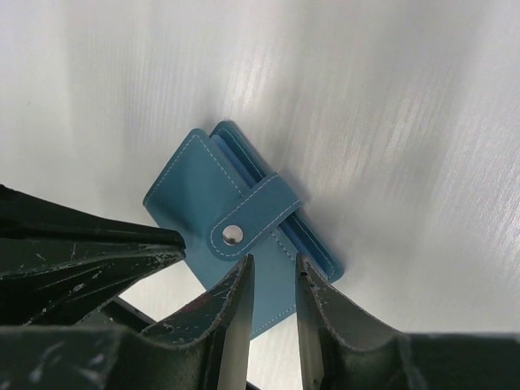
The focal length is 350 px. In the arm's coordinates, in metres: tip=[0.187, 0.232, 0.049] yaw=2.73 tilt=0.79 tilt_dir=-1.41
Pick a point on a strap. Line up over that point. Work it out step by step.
Strap: at (270, 201)
Where the gripper would land: (299, 246)
Error right in the picture: about -0.012 m
Error up in the picture: about 0.022 m
Picture right, in the arm's axes = (cos(yaw), sin(yaw)) = (cos(2.73), sin(2.73)) = (-0.916, 0.400)
Picture up, in the arm's axes = (-sin(yaw), cos(yaw)) = (-0.400, -0.916)
Move = error right * picture right + error up * picture up = -0.012 * (-0.916, 0.400) + 0.022 * (-0.400, -0.916) = (0.002, -0.025) m
Goal = tip + move = (0.187, 0.232) + (0.002, -0.025) = (0.189, 0.207) m
Distance to move = sqrt(0.002^2 + (-0.025)^2) = 0.025 m
Already lined up (within 0.02 m)? 0.025 >= 0.02, so no
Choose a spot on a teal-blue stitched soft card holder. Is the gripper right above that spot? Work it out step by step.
Teal-blue stitched soft card holder: at (231, 207)
Where the gripper would land: (299, 246)
Error right in the picture: about -0.030 m
Error up in the picture: about 0.019 m
Picture right, in the arm's axes = (cos(yaw), sin(yaw)) = (cos(2.73), sin(2.73)) = (-0.916, 0.400)
Picture up, in the arm's axes = (-sin(yaw), cos(yaw)) = (-0.400, -0.916)
Move = error right * picture right + error up * picture up = -0.030 * (-0.916, 0.400) + 0.019 * (-0.400, -0.916) = (0.020, -0.029) m
Goal = tip + move = (0.187, 0.232) + (0.020, -0.029) = (0.207, 0.203) m
Distance to move = sqrt(0.020^2 + (-0.029)^2) = 0.035 m
Lined up (within 0.02 m)? 0.035 >= 0.02, so no
